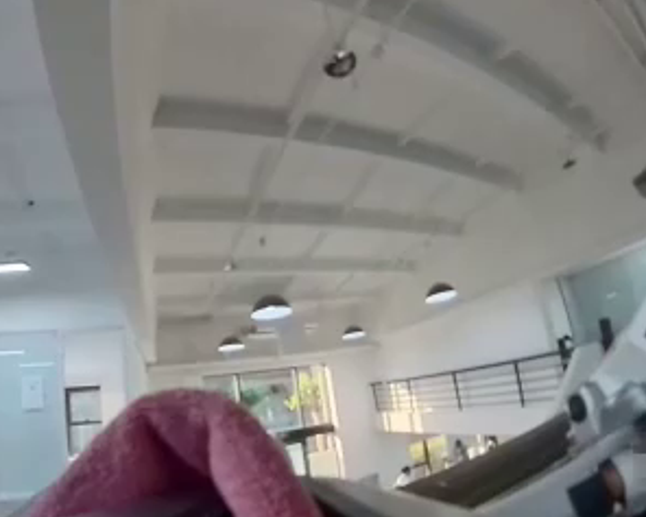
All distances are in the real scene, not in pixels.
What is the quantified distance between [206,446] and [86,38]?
41.58 inches

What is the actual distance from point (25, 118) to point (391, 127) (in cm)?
362.5

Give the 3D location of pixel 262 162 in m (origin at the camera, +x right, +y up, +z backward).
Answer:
(-0.659, 1.104, -3.720)

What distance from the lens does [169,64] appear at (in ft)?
7.627

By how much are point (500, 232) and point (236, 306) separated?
521.5cm

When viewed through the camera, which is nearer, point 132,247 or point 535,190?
point 132,247

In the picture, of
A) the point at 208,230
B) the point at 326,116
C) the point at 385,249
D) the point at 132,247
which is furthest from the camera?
the point at 385,249

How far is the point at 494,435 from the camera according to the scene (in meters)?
5.274

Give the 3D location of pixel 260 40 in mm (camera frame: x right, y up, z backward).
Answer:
(-428, 1710, -2375)

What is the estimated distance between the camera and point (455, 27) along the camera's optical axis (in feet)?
8.025

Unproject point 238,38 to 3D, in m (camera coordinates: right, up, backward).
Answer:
(-0.581, 1.702, -2.302)

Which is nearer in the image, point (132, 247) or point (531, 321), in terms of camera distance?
point (132, 247)

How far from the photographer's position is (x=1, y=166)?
8.070ft

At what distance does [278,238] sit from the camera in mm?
5201

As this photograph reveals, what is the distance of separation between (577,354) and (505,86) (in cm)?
315.4

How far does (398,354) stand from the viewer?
6.935 meters

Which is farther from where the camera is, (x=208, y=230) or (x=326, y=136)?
(x=208, y=230)

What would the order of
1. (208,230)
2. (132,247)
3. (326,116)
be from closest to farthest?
(132,247)
(326,116)
(208,230)

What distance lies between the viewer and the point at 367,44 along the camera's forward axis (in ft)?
8.506

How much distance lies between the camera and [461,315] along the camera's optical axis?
6.099 metres

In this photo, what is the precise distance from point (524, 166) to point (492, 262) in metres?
1.681

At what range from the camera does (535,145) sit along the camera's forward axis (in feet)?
14.055

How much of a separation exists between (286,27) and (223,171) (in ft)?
5.901
